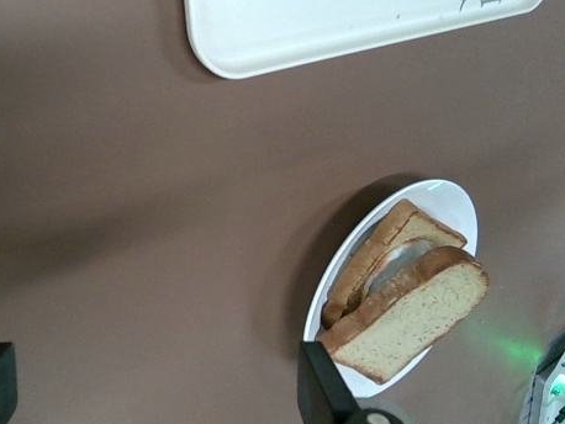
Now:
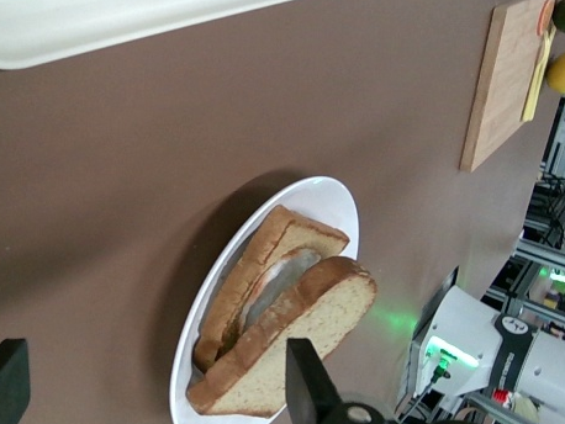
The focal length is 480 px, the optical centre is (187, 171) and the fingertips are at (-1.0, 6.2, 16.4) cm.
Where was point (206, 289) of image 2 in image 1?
[337, 261]
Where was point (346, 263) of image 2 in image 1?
[460, 252]
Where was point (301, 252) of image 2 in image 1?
[421, 241]
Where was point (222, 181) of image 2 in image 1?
[359, 175]
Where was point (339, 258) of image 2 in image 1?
[455, 248]
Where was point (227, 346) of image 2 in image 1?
[351, 309]
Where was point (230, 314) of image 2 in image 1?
[355, 283]
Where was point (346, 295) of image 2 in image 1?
[458, 280]
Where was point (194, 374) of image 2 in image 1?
[321, 328]
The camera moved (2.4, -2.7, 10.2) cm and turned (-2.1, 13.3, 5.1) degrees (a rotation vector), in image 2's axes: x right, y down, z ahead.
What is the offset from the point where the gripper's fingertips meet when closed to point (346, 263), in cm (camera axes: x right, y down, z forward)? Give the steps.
In image 1: (460, 252)
Lens distortion: small
Corrected for the turn = (460, 252) rotated by (2.1, -13.3, -5.1) degrees = (331, 210)
Shift in y = 210 - 263 = -53 px
Pixels from centre = 210 - 171 = 39 px
Depth = (focal length × move down - pixels from centre × move ahead) / shift = (480 × (-2.7) - 39 × 10.2) / (-53) = (-1296 - 397.8) / (-53) = -1693.8 / (-53) = 32.0 cm
Right of the camera = (x - centre x) × depth / focal length = (346 - 187) × 32.0 / 480 = 10.6 cm
Down from the camera = (y - centre y) × depth / focal length = (263 - 171) × 32.0 / 480 = 6.1 cm
Offset = (right, down, depth) - fingertips = (10.6, 6.1, 32.0) - (-1.0, 6.2, 16.4) = (11.6, -0.1, 15.6) cm
Between the fingers? no
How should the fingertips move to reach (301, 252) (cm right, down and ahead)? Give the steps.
In image 1: (421, 241)
Lens distortion: small
Corrected for the turn = (421, 241) rotated by (2.1, -13.3, -5.1) degrees = (299, 204)
Shift in y = 204 - 252 = -48 px
Pixels from centre = 204 - 171 = 33 px
Depth = (focal length × move down - pixels from centre × move ahead) / shift = (480 × (-2.7) - 33 × 10.2) / (-48) = (-1296 - 336.6) / (-48) = -1632.6 / (-48) = 34.0 cm
Right of the camera = (x - centre x) × depth / focal length = (301 - 187) × 34.0 / 480 = 8.1 cm
Down from the camera = (y - centre y) × depth / focal length = (252 - 171) × 34.0 / 480 = 5.7 cm
Offset = (right, down, depth) - fingertips = (8.1, 5.7, 34.0) - (-1.0, 6.2, 16.4) = (9.1, -0.5, 17.6) cm
Between the fingers? no
